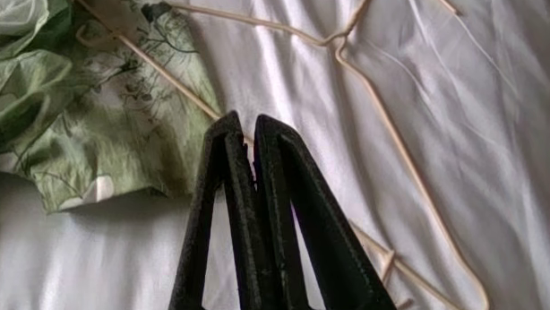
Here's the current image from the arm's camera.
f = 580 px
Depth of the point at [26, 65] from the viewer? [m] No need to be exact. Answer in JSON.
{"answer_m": 0.41}
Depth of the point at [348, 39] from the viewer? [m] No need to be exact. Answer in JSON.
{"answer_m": 0.48}
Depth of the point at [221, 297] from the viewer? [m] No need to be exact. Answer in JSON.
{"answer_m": 0.36}
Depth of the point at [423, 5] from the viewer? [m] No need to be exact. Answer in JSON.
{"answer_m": 0.50}
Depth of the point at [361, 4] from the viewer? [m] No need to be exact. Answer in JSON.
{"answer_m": 0.50}
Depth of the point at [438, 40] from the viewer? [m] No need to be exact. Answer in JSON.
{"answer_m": 0.49}
